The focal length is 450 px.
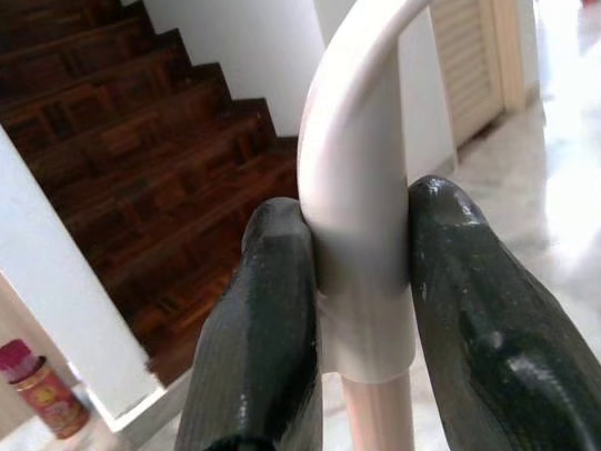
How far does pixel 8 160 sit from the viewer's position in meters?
0.857

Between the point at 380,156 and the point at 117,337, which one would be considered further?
the point at 117,337

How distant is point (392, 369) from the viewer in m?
0.104

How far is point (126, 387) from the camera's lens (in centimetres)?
106.7

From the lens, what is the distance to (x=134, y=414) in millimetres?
1083

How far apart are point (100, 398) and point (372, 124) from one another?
114.6 centimetres

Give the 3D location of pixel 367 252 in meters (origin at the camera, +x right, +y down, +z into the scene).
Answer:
(0.013, 0.005, 0.084)

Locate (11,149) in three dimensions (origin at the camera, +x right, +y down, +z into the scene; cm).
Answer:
(-55.3, -14.6, 86.9)

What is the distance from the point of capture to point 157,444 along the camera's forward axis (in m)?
1.099

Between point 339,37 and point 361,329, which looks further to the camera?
point 361,329

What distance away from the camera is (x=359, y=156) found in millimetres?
75

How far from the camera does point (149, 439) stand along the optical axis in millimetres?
1119

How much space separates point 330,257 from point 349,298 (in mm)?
11

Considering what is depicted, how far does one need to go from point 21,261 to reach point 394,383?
972 millimetres

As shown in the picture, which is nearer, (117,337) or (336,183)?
(336,183)

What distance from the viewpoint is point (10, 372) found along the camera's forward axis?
44.23 inches
